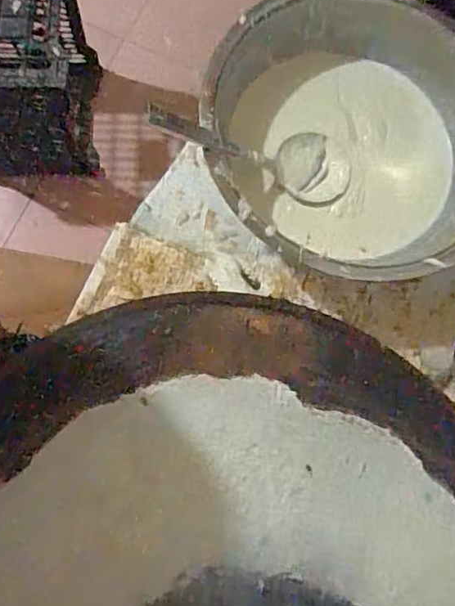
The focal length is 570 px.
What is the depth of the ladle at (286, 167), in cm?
75.8
